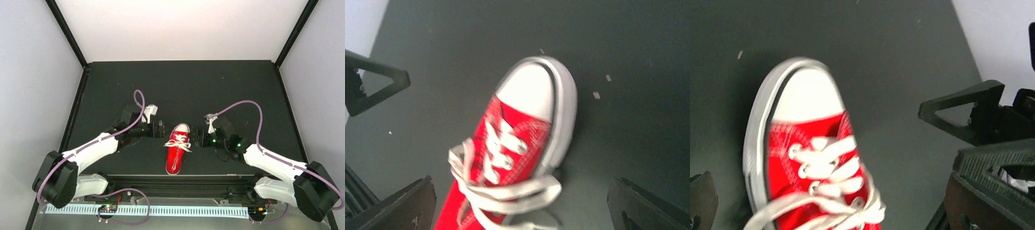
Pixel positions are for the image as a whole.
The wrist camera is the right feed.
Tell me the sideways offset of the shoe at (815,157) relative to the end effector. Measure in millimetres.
left 11 millimetres
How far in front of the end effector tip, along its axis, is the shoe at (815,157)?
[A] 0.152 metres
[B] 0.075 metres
B
